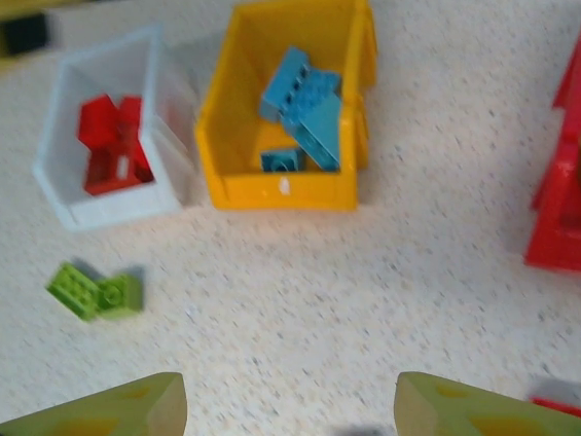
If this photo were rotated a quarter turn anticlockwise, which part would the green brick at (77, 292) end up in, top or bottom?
bottom
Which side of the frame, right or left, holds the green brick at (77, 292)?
left
